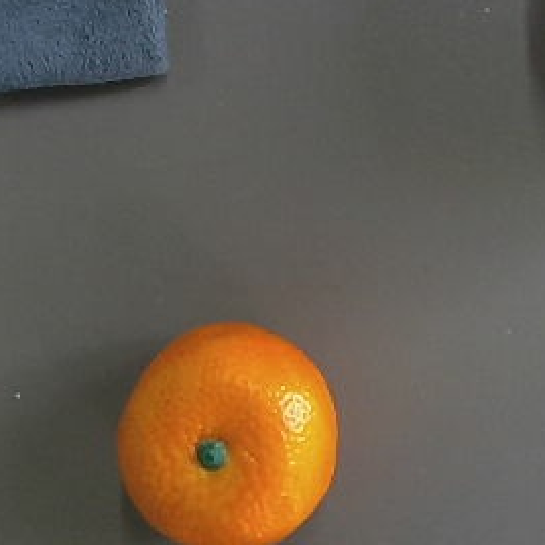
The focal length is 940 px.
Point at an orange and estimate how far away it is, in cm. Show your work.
Pixel: (228, 432)
Edge pixels: (179, 542), (281, 338)
Span in the image = √((281 - 179)² + (542 - 338)²) = 228 px
Real span ≈ 7.0 cm
Distance from the camera = focal length · real span / span in the image = 940 · 7.0 / 228 = 28.9 cm
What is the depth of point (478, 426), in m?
0.33
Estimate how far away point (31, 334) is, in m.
0.35
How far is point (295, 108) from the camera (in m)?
0.34
